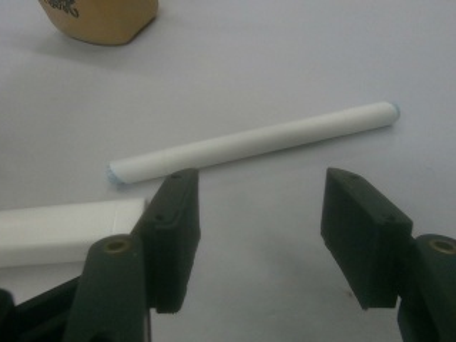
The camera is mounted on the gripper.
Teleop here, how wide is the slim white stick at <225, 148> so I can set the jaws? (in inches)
0.5 inches.
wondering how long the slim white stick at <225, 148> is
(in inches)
5.6 inches.
